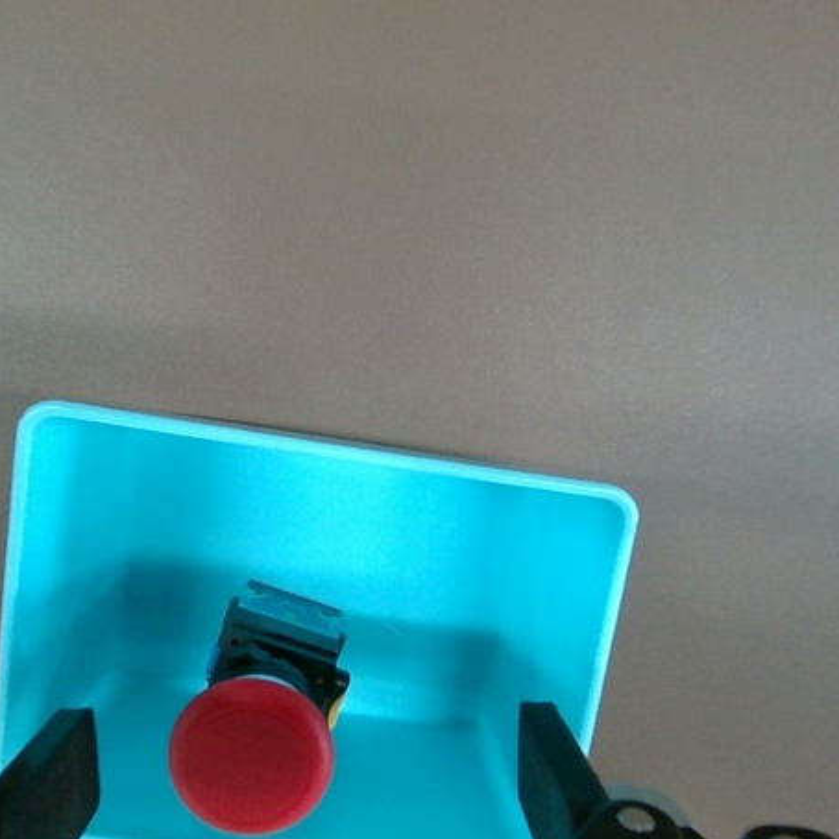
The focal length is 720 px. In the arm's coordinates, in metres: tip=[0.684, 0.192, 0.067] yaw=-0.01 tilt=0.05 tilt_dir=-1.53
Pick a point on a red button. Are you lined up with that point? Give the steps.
Red button: at (254, 754)
Where the gripper would land: (313, 711)
Gap right in the picture ≈ -0.014 m
Gap up in the picture ≈ -0.008 m
Picture right, in the arm's axes = (cos(yaw), sin(yaw)) = (cos(-0.01), sin(-0.01)) = (1.000, -0.010)
Picture up, in the arm's axes = (-sin(yaw), cos(yaw)) = (0.010, 1.000)
Move = gap right × picture right + gap up × picture up = -0.014 × (1.000, -0.010) + (-0.008) × (0.010, 1.000) = (-0.014, -0.008) m
Goal = tip + move = (0.684, 0.192) + (-0.014, -0.008) = (0.670, 0.184) m
Distance to move = √((-0.014)² + (-0.008)²) = 0.016 m
Lined up (within 0.02 m)? 0.016 < 0.02, so yes
